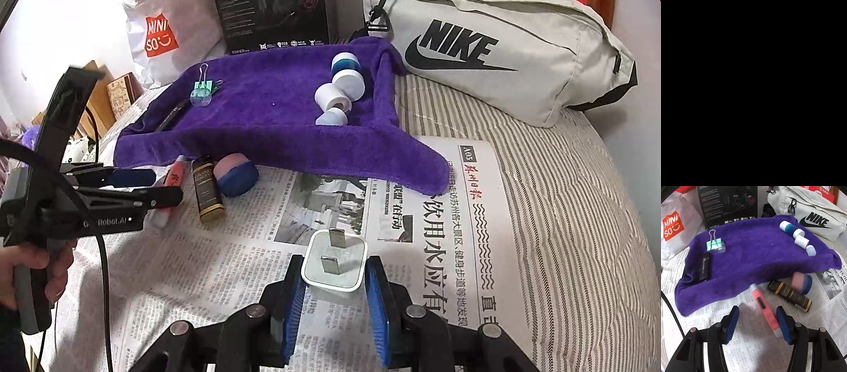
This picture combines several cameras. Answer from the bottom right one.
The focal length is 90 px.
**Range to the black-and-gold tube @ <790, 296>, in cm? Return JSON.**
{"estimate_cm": 12.3}

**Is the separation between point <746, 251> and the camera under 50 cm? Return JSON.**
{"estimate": true}

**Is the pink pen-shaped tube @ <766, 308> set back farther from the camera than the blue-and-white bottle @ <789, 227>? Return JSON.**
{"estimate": false}

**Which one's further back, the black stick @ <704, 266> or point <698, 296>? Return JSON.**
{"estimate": "black stick @ <704, 266>"}

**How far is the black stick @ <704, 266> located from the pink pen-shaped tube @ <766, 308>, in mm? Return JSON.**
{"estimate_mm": 145}

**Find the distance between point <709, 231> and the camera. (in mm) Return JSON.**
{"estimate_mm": 216}

